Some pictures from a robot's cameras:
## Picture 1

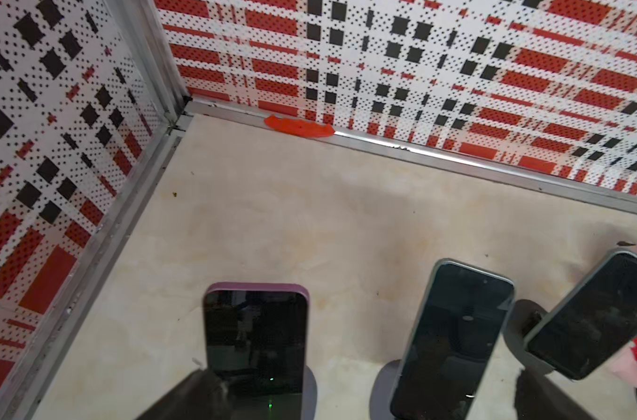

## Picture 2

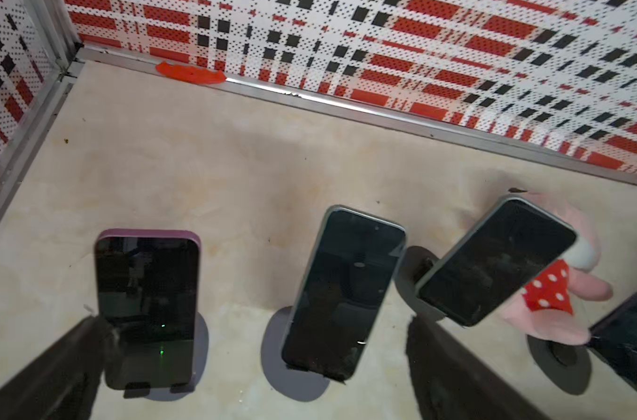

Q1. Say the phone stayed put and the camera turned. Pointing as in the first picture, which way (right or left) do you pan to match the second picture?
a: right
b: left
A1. a

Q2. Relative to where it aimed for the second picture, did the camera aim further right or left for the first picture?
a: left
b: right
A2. a

